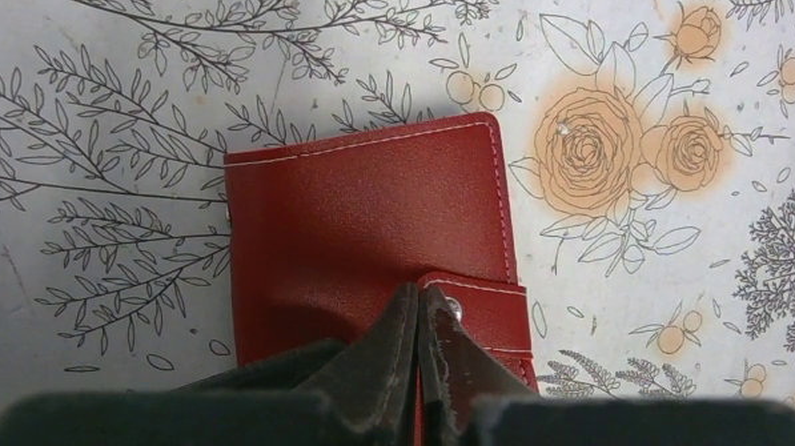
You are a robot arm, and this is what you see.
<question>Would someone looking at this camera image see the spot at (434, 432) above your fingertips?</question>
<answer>no</answer>
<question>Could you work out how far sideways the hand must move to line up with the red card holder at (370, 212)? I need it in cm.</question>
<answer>1.3cm to the left</answer>
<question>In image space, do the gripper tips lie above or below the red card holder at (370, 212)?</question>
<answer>below</answer>
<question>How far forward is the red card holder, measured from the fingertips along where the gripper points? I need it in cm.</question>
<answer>2.0cm</answer>
